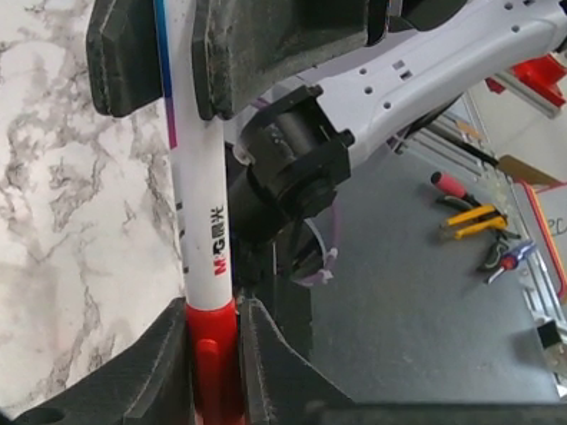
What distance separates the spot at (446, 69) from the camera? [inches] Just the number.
17

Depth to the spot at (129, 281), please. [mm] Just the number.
431

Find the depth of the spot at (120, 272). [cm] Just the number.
43

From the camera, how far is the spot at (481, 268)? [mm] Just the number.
771

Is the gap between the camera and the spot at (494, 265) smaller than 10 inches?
no

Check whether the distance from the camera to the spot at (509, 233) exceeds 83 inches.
no

